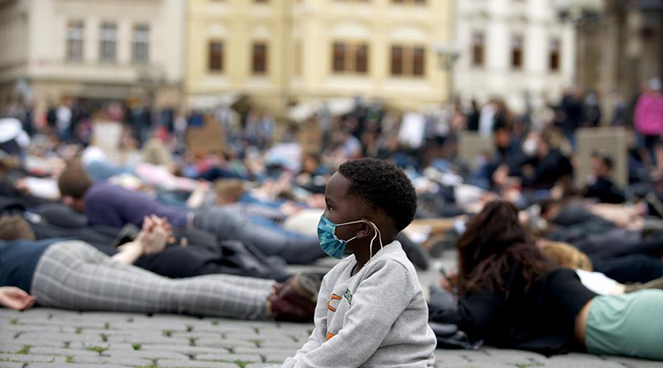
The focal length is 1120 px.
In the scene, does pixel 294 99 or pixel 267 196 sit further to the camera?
pixel 294 99

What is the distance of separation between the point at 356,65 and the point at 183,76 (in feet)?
31.9

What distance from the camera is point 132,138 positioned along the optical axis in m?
38.6

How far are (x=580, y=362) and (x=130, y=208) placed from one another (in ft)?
16.4

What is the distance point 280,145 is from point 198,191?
14.5m

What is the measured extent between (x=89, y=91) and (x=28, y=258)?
181ft

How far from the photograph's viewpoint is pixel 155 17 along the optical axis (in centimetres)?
6212

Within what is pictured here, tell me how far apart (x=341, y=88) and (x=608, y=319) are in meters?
53.5

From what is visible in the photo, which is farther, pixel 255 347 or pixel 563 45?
pixel 563 45

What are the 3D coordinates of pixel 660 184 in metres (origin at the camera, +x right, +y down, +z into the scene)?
(4.74, 0.01, 16.14)

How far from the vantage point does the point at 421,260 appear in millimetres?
10984

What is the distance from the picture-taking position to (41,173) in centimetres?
1797

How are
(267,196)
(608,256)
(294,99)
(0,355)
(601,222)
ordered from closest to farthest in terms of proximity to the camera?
(0,355), (608,256), (601,222), (267,196), (294,99)

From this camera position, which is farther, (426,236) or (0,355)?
(426,236)

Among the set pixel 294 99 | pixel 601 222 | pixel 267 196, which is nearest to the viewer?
pixel 601 222

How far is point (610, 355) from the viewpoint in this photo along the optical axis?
6.71 m

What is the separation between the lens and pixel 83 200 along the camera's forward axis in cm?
1093

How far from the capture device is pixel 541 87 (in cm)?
6191

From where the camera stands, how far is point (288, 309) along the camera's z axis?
24.8 feet

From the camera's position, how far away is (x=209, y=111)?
50281 mm

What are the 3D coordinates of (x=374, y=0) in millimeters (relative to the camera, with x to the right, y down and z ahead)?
(2357, -9951, 60625)

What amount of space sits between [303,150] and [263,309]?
18.9m

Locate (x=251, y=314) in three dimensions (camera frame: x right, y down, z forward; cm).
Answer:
(-55, 89, 768)
